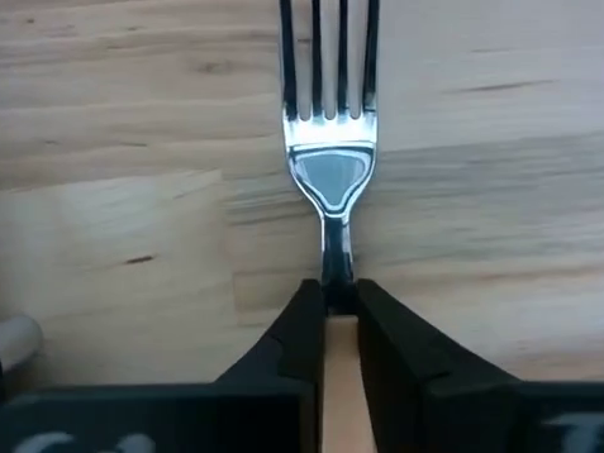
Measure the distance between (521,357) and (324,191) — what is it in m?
0.068

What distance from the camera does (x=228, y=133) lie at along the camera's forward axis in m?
0.097

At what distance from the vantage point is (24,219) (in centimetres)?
10.1

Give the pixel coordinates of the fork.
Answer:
(333,138)

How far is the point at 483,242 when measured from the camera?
0.102 metres

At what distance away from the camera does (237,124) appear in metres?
0.096

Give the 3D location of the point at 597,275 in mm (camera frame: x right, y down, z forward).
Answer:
(75, 12, 104)

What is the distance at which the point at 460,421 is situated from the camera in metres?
0.051

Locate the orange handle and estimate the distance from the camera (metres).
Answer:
(345, 385), 0.097 metres

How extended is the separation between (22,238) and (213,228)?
4.9 centimetres

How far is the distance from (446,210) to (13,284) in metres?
0.111

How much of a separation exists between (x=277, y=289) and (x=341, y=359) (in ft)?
0.074

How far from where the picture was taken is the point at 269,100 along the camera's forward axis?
3.74 inches

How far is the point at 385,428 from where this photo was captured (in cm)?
8.2

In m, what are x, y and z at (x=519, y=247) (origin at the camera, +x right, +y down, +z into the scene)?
(0.055, 0.005, 0.103)

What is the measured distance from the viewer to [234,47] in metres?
0.094
